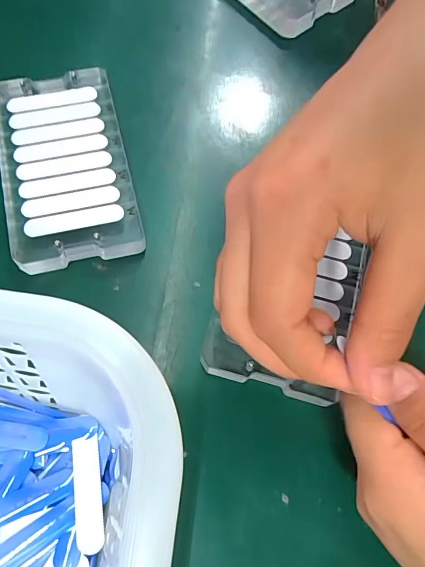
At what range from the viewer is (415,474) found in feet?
0.413

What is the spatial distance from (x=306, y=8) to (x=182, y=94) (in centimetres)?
10.4

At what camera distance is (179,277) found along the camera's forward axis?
0.217 metres

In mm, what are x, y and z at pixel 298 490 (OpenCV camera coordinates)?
(39, 95, 177)

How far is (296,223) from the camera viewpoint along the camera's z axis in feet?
0.385

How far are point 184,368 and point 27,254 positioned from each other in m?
0.100

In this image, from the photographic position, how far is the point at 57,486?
145mm

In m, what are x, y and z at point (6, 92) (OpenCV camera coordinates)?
(-0.124, -0.113, 0.250)

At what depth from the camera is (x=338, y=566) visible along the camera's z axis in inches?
6.46

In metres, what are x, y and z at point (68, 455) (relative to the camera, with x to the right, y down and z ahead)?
(-0.059, 0.071, 0.154)

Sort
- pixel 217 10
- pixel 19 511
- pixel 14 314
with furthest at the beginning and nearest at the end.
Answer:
pixel 217 10 > pixel 19 511 > pixel 14 314

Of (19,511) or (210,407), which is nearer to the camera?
(19,511)

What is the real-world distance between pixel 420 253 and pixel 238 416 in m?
0.110

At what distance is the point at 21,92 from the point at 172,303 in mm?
161

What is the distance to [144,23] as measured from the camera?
0.300m

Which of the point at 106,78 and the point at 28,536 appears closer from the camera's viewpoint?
the point at 28,536

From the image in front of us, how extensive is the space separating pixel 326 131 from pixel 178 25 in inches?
8.93

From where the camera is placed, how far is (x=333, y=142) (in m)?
0.120

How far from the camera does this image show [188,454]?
17.8 centimetres

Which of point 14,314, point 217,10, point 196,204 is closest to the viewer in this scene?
point 14,314

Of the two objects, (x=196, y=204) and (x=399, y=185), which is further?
(x=196, y=204)

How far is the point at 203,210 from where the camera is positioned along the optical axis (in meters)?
0.239

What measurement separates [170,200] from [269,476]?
15.6 cm
